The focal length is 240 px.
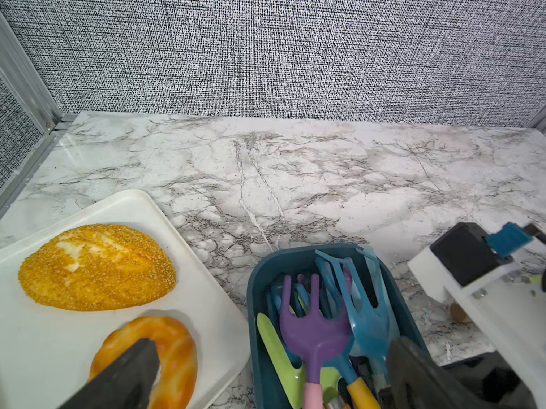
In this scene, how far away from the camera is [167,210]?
374mm

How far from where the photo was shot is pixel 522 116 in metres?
0.625

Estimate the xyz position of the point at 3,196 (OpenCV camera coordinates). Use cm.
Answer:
(-46.0, -1.3, 40.3)

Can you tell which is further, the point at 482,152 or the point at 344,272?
the point at 482,152

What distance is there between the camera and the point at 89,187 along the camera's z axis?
0.387 metres

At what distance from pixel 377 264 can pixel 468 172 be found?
376 millimetres

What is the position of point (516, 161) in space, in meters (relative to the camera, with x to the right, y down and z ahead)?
(0.516, -0.086, 0.529)

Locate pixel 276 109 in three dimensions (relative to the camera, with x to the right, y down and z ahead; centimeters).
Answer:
(0.9, -20.5, 56.8)

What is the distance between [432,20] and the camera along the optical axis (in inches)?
18.99

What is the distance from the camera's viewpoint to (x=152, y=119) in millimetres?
515

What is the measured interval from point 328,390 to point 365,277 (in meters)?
0.113

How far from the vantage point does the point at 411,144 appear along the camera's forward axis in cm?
53.4

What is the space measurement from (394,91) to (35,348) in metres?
0.723

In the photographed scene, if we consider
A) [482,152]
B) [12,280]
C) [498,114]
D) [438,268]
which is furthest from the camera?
[498,114]

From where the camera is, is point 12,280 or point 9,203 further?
point 9,203

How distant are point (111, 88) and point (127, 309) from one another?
1.469 ft

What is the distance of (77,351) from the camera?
249 millimetres

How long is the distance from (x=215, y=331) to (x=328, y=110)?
1.641 feet

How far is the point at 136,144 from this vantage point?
46.0 cm

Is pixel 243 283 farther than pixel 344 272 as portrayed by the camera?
Yes

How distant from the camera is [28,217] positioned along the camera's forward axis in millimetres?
345

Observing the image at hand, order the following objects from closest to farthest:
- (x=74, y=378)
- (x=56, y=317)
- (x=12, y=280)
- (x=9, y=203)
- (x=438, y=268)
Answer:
(x=438, y=268), (x=74, y=378), (x=56, y=317), (x=12, y=280), (x=9, y=203)

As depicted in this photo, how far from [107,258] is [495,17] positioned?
75.7 cm
